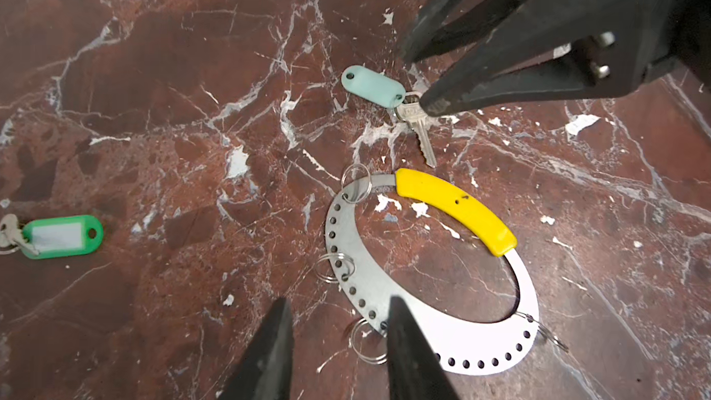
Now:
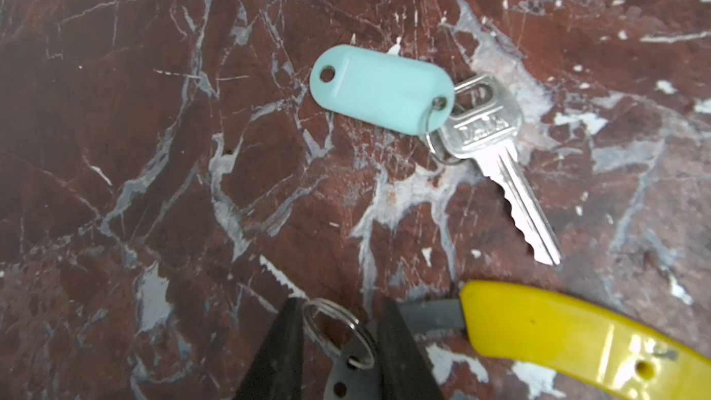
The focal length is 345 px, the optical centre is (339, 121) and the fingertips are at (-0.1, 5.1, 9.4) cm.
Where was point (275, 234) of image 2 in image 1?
[312, 141]
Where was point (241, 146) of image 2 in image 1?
[300, 99]
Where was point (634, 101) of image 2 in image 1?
[469, 114]
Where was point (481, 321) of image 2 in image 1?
[402, 181]
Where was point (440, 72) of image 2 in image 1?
[401, 86]
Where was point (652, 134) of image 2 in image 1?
[473, 127]
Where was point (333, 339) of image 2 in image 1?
[335, 189]
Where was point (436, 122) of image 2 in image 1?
[396, 104]
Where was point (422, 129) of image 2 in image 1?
[390, 105]
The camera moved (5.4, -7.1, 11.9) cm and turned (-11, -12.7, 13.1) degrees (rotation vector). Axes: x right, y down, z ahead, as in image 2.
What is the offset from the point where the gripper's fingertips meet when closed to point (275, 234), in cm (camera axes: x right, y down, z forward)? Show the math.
Same point in image 1: (312, 141)
Lens distortion: small
Without the rotation = (312, 141) rotated by (11, 12.7, -13.1) degrees = (386, 72)
Shift in y = 72 - 234 = -162 px
Pixels from centre = 72 - 121 = -49 px
Depth = (focal length × move down - pixels from centre × move ahead) / shift = (345 × (-7.1) - (-49) × 11.9) / (-162) = (-2449.5 - (-583.1)) / (-162) = -1866.4 / (-162) = 11.5 cm
Right of the camera ≈ -2.1 cm
Down from the camera ≈ 3.5 cm
Offset = (right, down, depth) - fingertips = (-2.1, 3.5, 11.5) - (-0.1, 5.1, 9.4) = (-2.0, -1.6, 2.1) cm
Would the fingertips close on that exact spot? no
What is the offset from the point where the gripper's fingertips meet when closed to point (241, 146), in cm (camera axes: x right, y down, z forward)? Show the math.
Same point in image 1: (300, 99)
Lens distortion: small
Without the rotation = (300, 99) rotated by (11, 12.7, -13.1) degrees = (364, 32)
Shift in x = 364 - 241 = 123 px
Pixels from centre = 364 - 339 = 25 px
Depth = (focal length × move right - pixels from centre × move ahead) / shift = (345 × 5.4 - 25 × 11.9) / 123 = (1863 - 297.5) / 123 = 1565.5 / 123 = 12.7 cm
Right of the camera = (x - centre x) × depth / focal length = (241 - 339) × 12.7 / 345 = -3.6 cm
Down from the camera = (y - centre y) × depth / focal length = (146 - 121) × 12.7 / 345 = 0.9 cm
Offset = (right, down, depth) - fingertips = (-3.6, 0.9, 12.7) - (-0.1, 5.1, 9.4) = (-3.5, -4.2, 3.3) cm
Would the fingertips close on that exact spot? no
